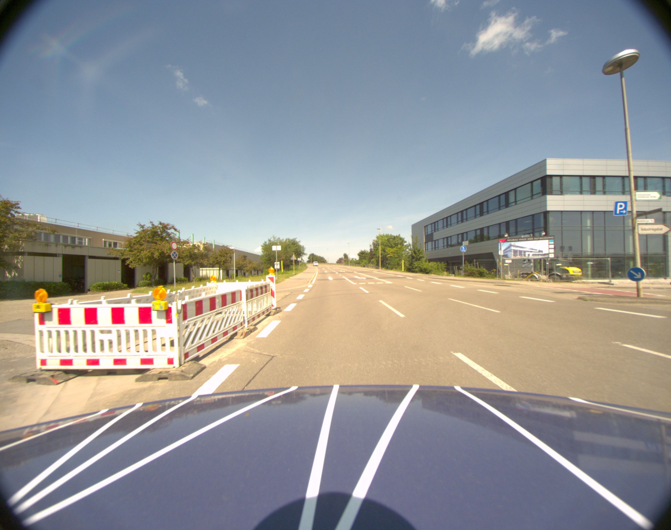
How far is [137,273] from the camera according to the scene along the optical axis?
77.6ft

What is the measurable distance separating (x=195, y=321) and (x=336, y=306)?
5.85 metres

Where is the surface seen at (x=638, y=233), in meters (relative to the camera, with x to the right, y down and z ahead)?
(12.55, -1.41, 9.79)

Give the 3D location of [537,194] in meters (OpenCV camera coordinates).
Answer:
(25.37, -9.16, 29.76)

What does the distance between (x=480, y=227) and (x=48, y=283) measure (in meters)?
50.6

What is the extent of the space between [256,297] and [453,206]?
51.2 metres

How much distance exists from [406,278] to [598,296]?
1453 centimetres

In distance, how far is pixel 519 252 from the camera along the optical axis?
861 inches

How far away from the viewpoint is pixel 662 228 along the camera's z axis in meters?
9.80

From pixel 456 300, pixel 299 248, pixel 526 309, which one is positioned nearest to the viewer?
pixel 526 309

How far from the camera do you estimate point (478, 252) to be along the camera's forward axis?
40.8 meters

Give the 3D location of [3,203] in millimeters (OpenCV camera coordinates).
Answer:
(-18418, -3525, 13027)

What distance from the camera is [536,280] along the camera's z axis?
24267 mm

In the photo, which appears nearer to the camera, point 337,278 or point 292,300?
point 292,300

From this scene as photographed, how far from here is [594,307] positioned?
341 inches

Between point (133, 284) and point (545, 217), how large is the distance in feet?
156

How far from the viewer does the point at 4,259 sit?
14686 millimetres

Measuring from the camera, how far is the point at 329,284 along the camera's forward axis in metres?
20.0

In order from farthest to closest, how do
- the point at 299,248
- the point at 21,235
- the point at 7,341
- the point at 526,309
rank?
the point at 299,248 > the point at 21,235 > the point at 526,309 > the point at 7,341

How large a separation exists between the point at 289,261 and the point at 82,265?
29.1m

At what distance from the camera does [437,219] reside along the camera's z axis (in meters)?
54.5

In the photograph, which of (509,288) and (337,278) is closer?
(509,288)

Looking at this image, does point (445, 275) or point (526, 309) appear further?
point (445, 275)
